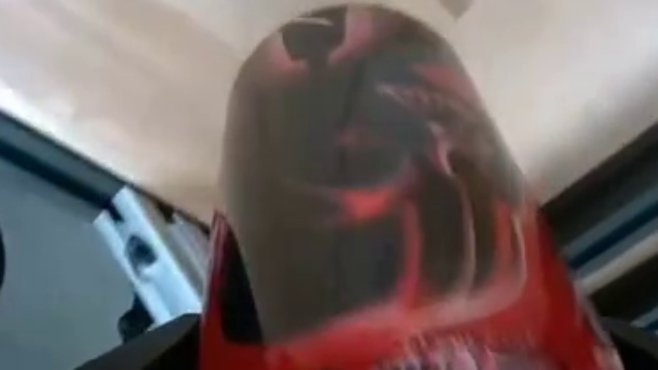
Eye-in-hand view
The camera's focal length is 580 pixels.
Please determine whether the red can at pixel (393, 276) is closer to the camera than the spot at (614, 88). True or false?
True.
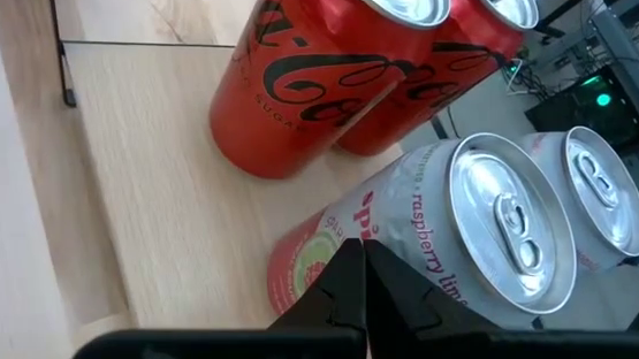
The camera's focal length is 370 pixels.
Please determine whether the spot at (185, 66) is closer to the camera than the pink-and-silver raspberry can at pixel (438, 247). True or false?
False.
